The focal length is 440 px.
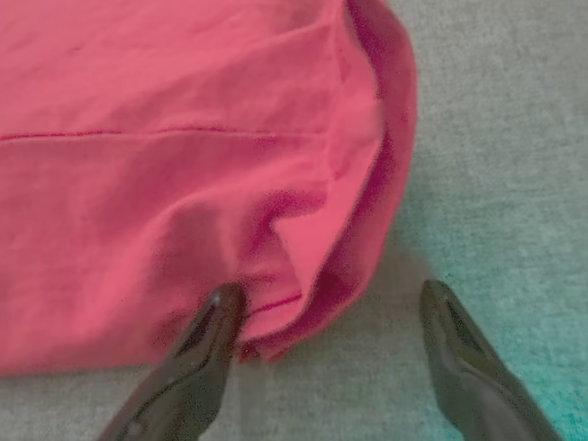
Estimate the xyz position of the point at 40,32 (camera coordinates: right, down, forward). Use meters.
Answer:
(-0.096, -0.071, 0.178)

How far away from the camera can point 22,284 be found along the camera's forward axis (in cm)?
11.4

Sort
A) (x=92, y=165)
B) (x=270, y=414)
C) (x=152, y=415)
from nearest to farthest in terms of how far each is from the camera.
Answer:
(x=152, y=415) < (x=270, y=414) < (x=92, y=165)

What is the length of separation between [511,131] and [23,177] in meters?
0.12

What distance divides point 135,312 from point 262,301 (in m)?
0.03

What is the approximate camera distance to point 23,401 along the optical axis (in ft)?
0.36

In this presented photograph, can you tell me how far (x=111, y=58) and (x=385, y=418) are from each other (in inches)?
5.52

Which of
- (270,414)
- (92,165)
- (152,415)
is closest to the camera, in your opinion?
(152,415)

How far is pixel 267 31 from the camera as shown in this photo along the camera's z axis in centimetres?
13.2

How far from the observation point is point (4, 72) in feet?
0.56

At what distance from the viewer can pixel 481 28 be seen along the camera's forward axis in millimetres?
130

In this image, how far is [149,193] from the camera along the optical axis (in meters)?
0.11

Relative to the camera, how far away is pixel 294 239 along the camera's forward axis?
0.10 m

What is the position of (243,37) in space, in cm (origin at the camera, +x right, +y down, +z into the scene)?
(-1.4, -5.2, 13.3)

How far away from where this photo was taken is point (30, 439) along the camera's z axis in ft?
0.34

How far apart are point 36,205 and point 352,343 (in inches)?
3.41

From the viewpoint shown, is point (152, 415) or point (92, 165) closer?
point (152, 415)

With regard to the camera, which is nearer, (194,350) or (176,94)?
(194,350)

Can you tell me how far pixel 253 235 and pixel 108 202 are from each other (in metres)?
0.04

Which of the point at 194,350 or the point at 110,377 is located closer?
the point at 194,350

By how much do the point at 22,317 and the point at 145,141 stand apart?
2.10 inches

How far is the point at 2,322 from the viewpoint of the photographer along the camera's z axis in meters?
0.11

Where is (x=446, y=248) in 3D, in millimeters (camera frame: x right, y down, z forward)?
(35, 7, 100)
